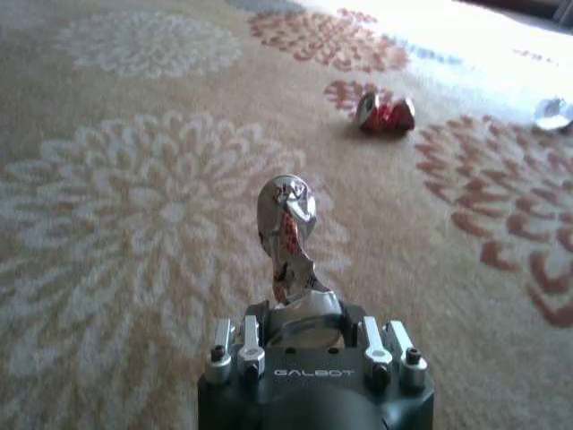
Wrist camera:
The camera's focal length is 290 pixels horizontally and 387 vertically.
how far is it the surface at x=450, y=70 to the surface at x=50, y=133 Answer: 41.0 in
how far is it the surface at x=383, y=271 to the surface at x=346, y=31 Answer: 37.3 in
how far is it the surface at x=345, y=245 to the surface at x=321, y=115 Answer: 11.5 in
